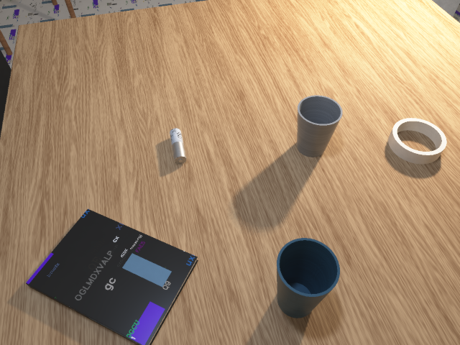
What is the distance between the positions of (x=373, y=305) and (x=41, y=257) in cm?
47.3

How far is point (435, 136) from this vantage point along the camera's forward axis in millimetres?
676

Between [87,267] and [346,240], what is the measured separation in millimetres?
377

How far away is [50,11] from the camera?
89.24 inches

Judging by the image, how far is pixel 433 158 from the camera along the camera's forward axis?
64.5 centimetres

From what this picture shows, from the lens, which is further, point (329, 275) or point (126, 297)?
point (126, 297)

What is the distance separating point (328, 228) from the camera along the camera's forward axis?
0.573 metres

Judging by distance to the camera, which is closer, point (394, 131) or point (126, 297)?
point (126, 297)

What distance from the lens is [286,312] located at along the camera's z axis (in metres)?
0.483

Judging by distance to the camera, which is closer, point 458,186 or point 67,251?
point 67,251

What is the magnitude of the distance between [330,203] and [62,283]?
414mm

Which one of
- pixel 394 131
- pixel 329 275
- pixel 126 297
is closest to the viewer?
pixel 329 275

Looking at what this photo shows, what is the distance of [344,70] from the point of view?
82.2 cm

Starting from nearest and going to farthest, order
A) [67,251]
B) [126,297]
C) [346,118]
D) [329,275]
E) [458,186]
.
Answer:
[329,275] < [126,297] < [67,251] < [458,186] < [346,118]

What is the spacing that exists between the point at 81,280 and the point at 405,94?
0.694 m

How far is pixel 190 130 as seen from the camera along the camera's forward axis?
0.706 metres

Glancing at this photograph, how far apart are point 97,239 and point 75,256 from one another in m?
0.036

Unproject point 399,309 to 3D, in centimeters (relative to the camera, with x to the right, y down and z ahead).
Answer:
(22.6, 18.2, 49.6)

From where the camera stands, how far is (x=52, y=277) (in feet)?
1.679

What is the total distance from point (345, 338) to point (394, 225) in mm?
197

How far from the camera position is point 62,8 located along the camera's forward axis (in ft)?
7.506

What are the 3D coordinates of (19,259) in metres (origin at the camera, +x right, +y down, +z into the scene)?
(-0.307, 0.126, 0.543)

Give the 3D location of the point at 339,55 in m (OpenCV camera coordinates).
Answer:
(0.252, -0.268, 0.856)
